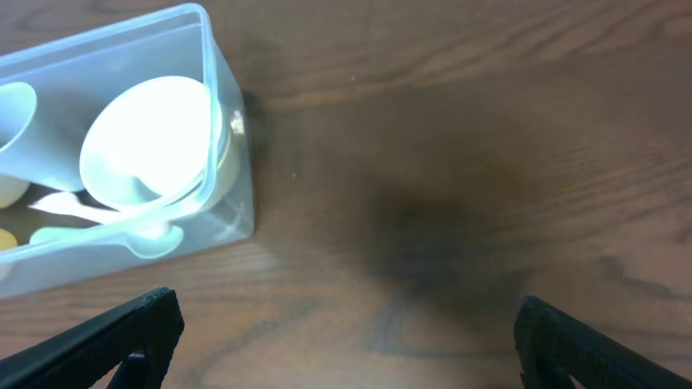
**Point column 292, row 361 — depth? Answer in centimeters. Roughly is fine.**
25

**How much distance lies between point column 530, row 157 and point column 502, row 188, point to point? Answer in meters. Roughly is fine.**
0.04

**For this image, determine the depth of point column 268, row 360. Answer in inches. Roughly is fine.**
10

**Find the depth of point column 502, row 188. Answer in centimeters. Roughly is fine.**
28

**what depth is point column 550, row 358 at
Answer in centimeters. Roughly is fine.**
8

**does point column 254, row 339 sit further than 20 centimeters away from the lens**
yes

